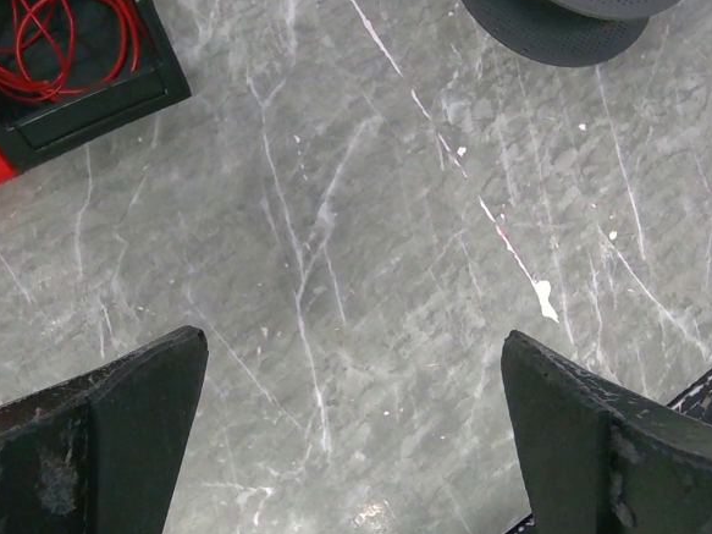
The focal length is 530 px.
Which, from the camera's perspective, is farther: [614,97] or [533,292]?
[614,97]

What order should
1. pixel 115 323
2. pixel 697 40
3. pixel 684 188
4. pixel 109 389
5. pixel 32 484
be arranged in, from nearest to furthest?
pixel 32 484
pixel 109 389
pixel 115 323
pixel 684 188
pixel 697 40

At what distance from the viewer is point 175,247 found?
370 millimetres

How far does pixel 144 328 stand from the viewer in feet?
1.171

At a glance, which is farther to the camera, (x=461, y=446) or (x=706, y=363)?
(x=706, y=363)

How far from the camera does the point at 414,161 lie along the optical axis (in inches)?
16.11

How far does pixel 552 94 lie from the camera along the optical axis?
0.440 m

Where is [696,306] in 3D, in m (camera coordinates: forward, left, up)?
(0.423, -0.281, -0.032)

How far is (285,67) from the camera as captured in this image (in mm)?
408

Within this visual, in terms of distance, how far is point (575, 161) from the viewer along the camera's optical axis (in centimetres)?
43.1

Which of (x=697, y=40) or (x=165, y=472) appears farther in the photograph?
(x=697, y=40)

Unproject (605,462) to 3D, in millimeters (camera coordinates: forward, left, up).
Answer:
(80, -39, -30)

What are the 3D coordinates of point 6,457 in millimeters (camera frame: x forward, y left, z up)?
(70, 46, -25)

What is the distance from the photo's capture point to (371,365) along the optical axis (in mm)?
375

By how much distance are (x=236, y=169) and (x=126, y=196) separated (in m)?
0.078

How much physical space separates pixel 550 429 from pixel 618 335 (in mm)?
347

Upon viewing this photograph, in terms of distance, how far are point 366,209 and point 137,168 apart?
16.6 cm

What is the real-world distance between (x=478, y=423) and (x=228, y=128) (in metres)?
0.282

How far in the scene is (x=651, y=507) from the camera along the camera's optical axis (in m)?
0.067

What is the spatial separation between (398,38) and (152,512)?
402mm

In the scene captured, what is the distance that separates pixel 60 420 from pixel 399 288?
315 millimetres

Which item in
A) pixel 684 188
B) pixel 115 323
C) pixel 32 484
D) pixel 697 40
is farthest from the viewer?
pixel 697 40

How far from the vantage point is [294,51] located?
41.1 cm
